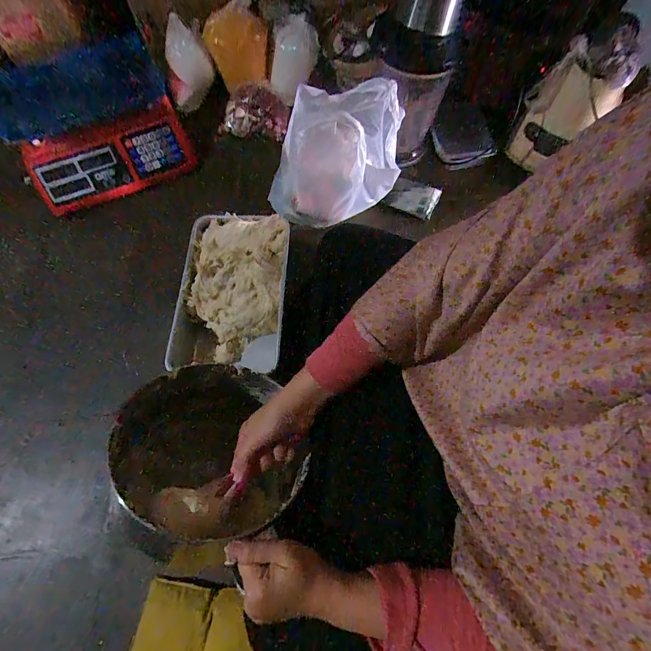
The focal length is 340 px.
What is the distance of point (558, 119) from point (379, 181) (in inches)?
16.80

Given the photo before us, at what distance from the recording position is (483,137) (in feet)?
2.52

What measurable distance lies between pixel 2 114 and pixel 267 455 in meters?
0.80

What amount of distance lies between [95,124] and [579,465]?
92.5 centimetres

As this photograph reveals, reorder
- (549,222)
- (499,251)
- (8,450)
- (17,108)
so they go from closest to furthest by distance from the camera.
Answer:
(549,222), (499,251), (8,450), (17,108)

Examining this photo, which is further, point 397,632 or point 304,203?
point 304,203

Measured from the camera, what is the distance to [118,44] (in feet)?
2.11

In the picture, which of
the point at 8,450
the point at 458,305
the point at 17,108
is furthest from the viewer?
the point at 17,108

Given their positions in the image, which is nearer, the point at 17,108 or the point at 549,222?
the point at 549,222

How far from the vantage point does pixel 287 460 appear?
0.41 meters

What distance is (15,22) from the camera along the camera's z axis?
59.7cm

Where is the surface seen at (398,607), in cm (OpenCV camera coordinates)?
(6.9, 26.6, 32.4)

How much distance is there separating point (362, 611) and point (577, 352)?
30.3 centimetres

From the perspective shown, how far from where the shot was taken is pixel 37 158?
2.246 ft

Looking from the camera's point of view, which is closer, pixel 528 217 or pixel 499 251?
pixel 528 217

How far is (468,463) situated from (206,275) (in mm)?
470

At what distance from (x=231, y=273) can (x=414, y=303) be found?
1.124ft

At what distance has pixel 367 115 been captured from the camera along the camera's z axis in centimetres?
59.1

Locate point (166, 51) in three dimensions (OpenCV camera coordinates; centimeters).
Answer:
(-36.9, -63.5, 79.5)

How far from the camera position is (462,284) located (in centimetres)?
30.1

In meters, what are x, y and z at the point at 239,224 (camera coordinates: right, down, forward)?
(-0.154, -0.180, 0.612)

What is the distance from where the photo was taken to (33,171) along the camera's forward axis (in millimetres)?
692

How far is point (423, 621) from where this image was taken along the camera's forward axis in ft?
1.03
